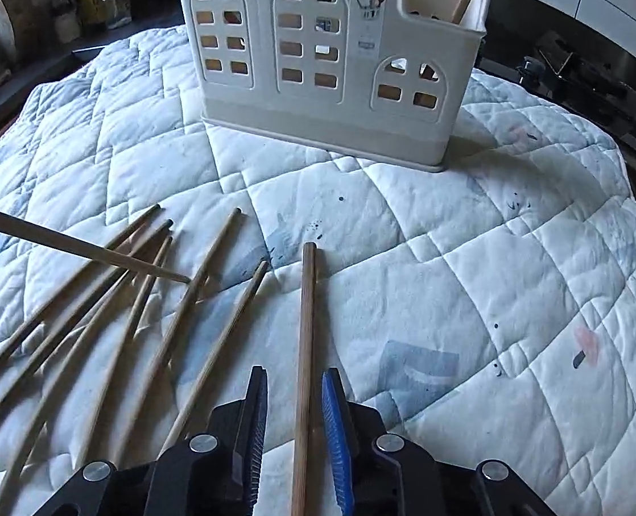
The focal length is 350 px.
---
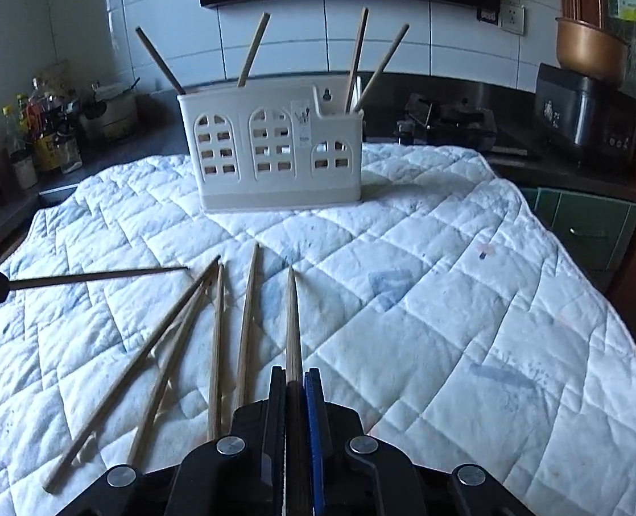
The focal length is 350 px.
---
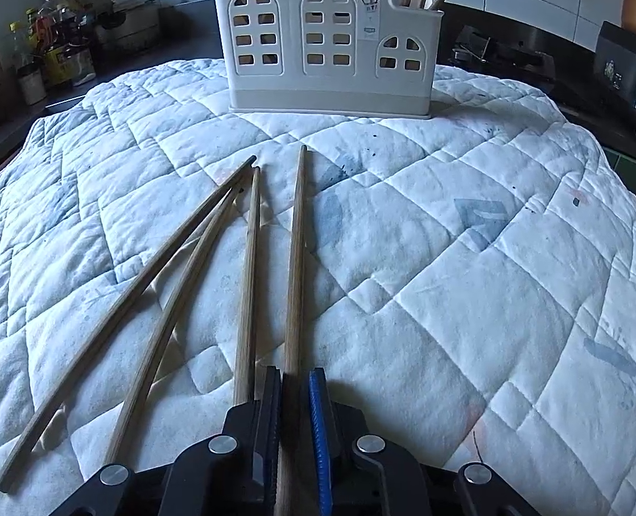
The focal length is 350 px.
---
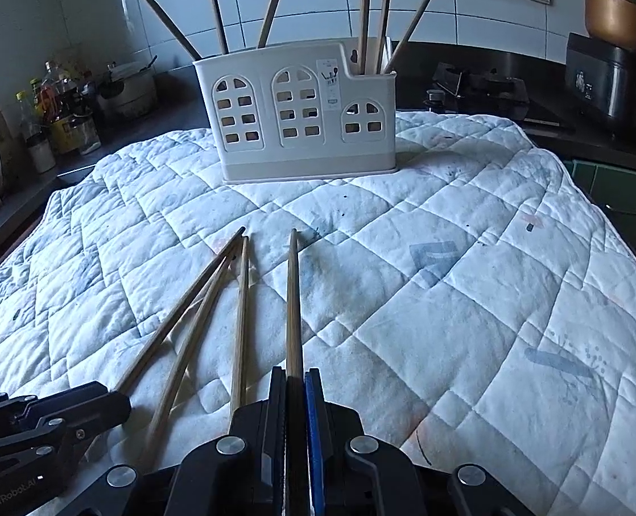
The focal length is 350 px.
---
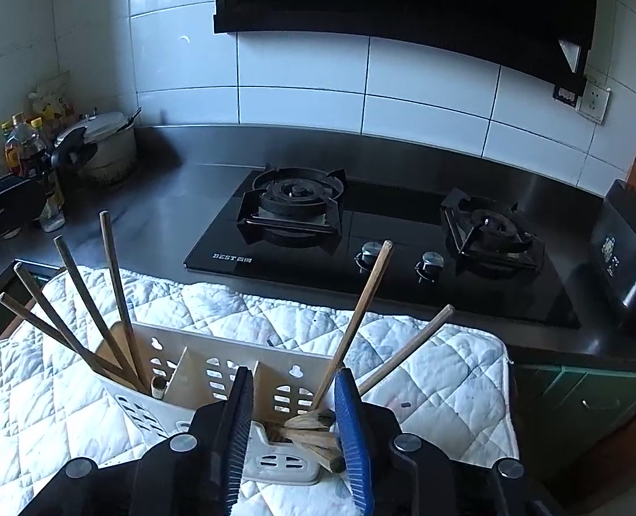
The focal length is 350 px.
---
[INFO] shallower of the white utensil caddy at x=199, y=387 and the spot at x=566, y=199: The white utensil caddy at x=199, y=387.
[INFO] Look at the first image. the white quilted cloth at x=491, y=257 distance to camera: 19.1 centimeters.
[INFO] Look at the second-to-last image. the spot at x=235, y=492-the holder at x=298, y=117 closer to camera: The spot at x=235, y=492.
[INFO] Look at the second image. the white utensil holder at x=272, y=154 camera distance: 35.9 centimeters.
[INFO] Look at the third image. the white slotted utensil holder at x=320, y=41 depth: 25.4 centimeters.
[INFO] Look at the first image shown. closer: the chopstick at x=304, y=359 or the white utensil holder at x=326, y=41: The chopstick.
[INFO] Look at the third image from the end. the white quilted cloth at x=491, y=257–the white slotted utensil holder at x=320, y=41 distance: 21.6 centimeters.
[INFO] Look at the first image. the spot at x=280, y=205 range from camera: 20.5 centimeters.
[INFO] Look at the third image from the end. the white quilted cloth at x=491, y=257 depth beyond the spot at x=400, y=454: 10.4 centimeters.
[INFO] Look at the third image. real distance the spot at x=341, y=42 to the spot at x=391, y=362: 25.3 centimeters.
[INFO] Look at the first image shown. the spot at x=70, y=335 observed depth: 14.7 centimeters.
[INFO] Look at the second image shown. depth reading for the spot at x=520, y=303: 25.7 centimeters.
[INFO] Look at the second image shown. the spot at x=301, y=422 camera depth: 9.7 centimeters.
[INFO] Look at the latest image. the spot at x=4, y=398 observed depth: 29.9 centimeters.
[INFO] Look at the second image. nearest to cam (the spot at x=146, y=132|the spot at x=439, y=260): The spot at x=439, y=260.
